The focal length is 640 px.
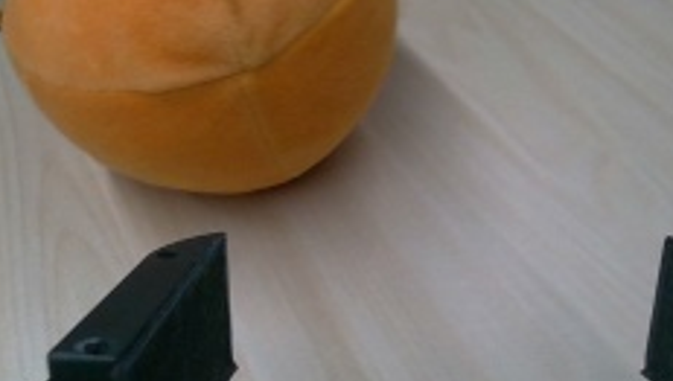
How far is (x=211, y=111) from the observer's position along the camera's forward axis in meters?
0.17

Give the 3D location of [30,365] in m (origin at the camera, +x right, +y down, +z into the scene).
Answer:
(-0.091, 0.052, 0.192)

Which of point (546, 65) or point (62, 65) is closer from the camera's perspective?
point (62, 65)

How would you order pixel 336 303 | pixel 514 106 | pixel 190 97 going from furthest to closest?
pixel 514 106 → pixel 336 303 → pixel 190 97

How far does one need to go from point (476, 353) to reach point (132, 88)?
12.0 cm

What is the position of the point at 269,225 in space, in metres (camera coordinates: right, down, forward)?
(-0.023, 0.012, 0.220)

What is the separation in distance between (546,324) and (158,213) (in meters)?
0.14

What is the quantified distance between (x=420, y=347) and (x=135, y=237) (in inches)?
4.19

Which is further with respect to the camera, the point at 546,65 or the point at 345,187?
the point at 546,65

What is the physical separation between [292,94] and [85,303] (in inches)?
3.80

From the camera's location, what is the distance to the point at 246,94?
173 millimetres

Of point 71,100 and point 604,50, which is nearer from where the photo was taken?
point 71,100

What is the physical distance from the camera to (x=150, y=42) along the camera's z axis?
0.550 ft

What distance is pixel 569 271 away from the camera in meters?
0.20

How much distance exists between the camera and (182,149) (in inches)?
7.27

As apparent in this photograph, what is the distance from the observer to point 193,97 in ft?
0.56

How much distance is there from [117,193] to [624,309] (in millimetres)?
179

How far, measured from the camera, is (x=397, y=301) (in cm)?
19.4

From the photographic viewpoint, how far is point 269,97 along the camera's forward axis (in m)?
0.17

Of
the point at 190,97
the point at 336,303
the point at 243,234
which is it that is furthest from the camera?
the point at 243,234

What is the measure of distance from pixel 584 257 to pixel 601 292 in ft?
0.04

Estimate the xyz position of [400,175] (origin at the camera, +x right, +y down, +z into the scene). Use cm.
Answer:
(2.4, -0.5, 23.0)

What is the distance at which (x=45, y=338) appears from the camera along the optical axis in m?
0.20
